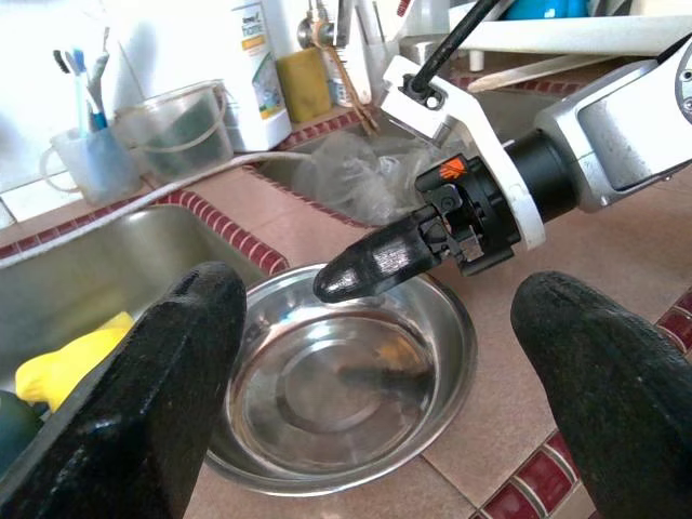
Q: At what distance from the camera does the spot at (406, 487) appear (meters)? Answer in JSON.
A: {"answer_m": 0.176}
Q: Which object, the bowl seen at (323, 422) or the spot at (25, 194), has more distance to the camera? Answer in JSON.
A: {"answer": "spot at (25, 194)"}
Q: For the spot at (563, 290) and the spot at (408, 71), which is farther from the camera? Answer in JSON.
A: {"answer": "spot at (408, 71)"}
